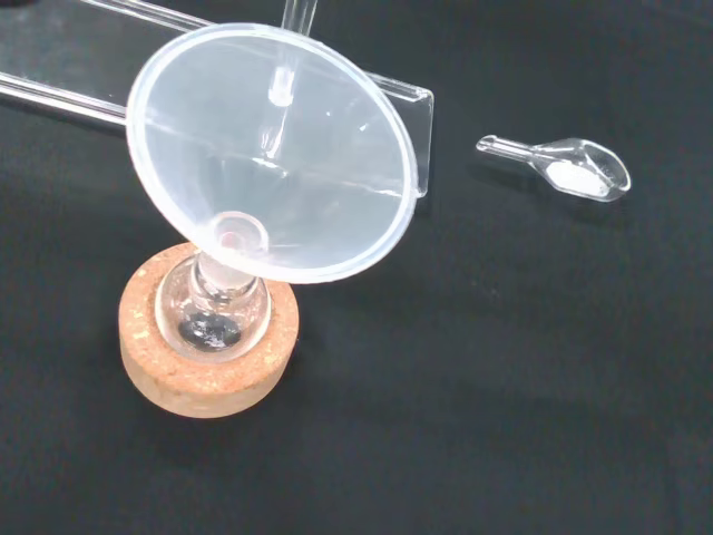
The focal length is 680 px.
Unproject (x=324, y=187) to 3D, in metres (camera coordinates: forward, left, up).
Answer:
(0.245, 0.013, 0.029)

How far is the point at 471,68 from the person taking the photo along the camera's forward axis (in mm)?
499

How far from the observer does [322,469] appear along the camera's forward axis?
0.31 m

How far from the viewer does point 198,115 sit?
22.7cm

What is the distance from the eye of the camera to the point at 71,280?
0.33 metres

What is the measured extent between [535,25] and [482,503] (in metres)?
0.39

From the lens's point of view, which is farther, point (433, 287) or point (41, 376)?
point (433, 287)

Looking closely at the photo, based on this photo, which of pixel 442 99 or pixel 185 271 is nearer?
pixel 185 271

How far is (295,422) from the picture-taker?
322 millimetres

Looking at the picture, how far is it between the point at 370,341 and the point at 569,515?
0.13 m

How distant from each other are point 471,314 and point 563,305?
2.37 inches

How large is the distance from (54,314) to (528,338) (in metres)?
0.25

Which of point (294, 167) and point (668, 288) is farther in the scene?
point (668, 288)

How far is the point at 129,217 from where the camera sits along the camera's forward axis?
0.36 m

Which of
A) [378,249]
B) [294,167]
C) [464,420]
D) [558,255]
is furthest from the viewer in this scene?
[558,255]

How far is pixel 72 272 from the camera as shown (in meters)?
0.33

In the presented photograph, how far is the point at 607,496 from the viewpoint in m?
0.34

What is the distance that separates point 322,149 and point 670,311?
10.92 inches

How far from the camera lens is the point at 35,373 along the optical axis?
303 millimetres

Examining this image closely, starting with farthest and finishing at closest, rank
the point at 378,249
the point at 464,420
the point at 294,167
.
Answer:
the point at 464,420, the point at 294,167, the point at 378,249

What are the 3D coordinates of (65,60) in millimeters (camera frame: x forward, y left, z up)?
(402, 172, 122)

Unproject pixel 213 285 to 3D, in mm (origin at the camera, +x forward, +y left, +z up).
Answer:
(280, 60, -7)

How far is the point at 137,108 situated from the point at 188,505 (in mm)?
171
